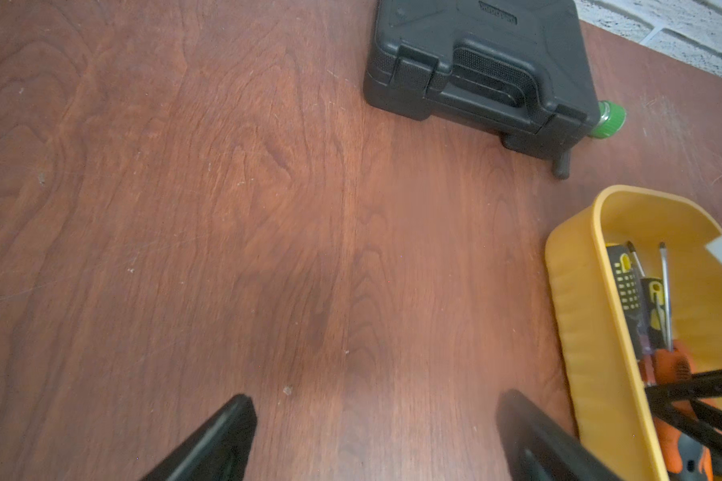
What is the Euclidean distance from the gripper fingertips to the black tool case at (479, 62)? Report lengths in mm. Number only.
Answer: 281
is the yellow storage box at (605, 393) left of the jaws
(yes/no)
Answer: no
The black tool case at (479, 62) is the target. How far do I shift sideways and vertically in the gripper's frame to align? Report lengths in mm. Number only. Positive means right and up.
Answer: [95, 118]
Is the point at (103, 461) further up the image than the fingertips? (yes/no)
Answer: no
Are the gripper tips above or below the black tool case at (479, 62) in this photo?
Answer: below
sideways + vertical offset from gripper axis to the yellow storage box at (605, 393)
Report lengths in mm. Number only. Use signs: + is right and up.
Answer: [163, -88]
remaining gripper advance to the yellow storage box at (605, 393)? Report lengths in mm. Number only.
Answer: 66
